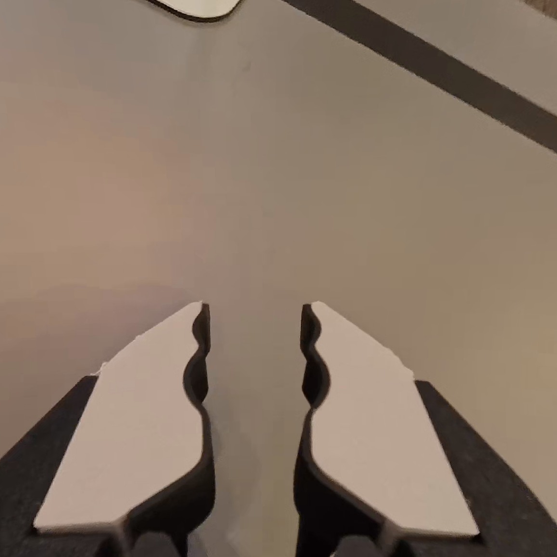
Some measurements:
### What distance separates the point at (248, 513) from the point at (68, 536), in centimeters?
11.4 cm

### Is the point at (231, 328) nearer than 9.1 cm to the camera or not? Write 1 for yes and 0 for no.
0

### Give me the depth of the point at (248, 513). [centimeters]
14.8 cm

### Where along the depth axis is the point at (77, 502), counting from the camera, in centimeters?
5.7 cm

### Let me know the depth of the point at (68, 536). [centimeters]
5.3 cm

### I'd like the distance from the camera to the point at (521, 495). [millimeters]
65 mm

